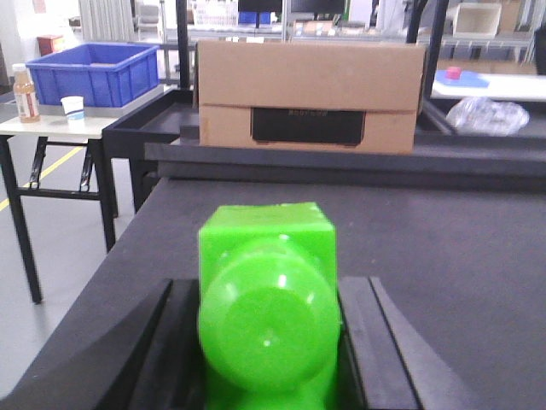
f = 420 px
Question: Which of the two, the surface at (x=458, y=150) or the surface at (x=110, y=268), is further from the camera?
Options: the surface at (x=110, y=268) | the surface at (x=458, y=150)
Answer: the surface at (x=458, y=150)

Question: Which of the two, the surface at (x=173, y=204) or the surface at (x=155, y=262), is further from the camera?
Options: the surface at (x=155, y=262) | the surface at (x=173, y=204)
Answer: the surface at (x=173, y=204)

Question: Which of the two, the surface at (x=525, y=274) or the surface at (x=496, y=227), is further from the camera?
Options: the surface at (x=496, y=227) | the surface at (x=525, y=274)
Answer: the surface at (x=496, y=227)

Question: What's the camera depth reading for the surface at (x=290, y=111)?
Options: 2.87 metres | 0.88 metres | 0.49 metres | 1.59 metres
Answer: 0.88 metres

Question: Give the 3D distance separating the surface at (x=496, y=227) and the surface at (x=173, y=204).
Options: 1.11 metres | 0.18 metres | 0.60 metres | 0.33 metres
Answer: 0.60 metres

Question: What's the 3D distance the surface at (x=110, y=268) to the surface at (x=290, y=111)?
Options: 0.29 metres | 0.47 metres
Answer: 0.47 metres

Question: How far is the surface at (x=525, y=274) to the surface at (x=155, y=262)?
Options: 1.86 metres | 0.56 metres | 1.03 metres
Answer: 0.56 metres

